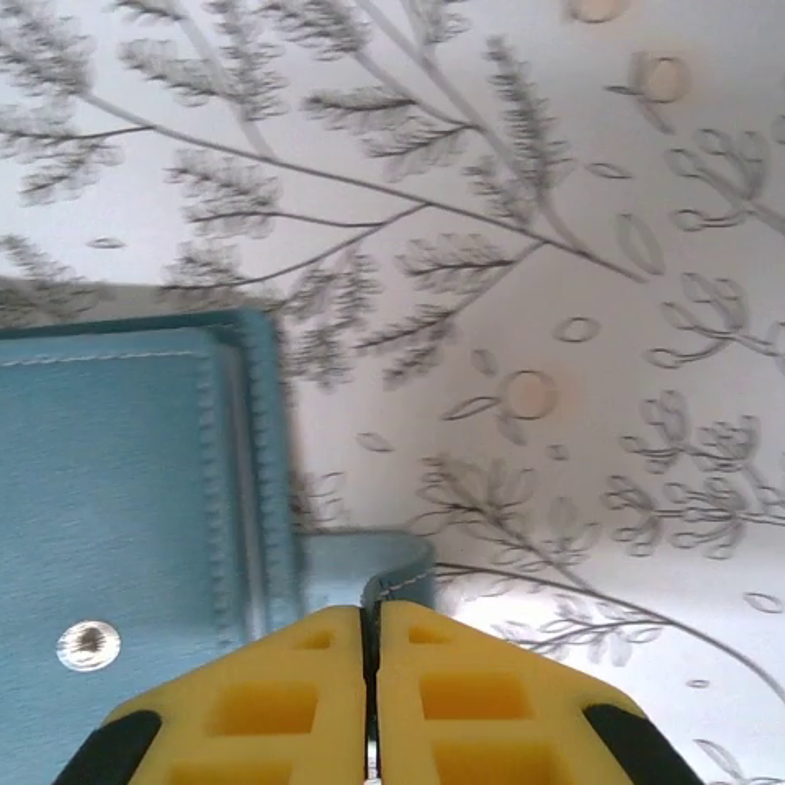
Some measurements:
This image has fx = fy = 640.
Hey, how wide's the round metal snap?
About 10 millimetres
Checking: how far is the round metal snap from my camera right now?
About 108 millimetres
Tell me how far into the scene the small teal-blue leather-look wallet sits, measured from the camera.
About 103 millimetres
